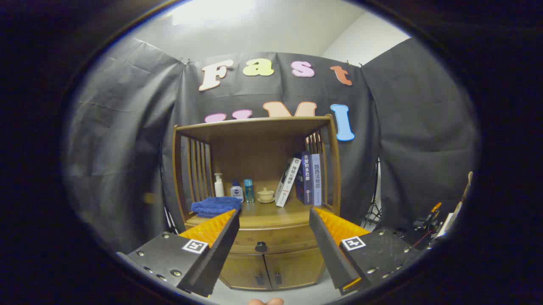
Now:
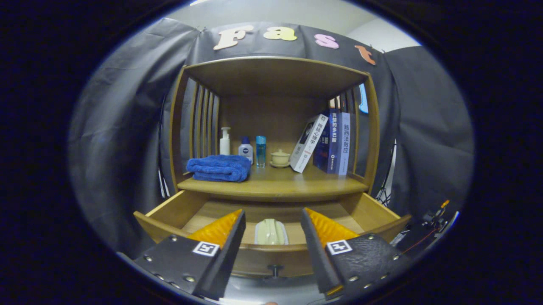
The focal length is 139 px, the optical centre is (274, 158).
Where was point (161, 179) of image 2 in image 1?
[167, 213]
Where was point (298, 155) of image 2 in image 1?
[279, 193]
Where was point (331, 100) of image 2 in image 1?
[307, 138]
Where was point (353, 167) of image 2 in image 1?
[325, 199]
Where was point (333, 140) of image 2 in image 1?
[307, 179]
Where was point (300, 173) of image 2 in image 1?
[282, 207]
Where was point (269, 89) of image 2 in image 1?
[250, 137]
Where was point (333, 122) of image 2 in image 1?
[305, 163]
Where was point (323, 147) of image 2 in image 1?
[300, 184]
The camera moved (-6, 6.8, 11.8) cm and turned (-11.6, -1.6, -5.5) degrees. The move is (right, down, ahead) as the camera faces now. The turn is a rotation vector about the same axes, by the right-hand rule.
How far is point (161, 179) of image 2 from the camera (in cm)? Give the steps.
Match in image 1: (167, 213)
Lens distortion: too large to triangulate
Depth by eye ≈ 62.6 cm
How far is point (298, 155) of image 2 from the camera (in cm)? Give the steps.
Match in image 1: (279, 193)
Lens distortion: too large to triangulate
Depth by eye ≈ 50.9 cm
